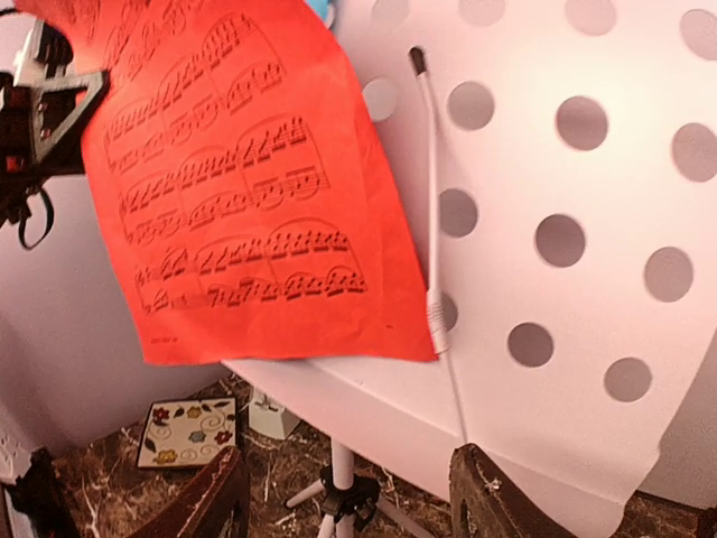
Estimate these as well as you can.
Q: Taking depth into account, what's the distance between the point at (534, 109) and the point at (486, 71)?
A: 24 millimetres
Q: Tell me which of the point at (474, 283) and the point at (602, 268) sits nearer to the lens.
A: the point at (602, 268)
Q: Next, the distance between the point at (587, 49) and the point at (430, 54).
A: 63 millimetres
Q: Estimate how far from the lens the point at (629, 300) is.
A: 111 millimetres
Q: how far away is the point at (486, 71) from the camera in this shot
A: 126 millimetres
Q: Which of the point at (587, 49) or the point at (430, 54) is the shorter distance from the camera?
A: the point at (587, 49)
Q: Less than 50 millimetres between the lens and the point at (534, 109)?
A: no
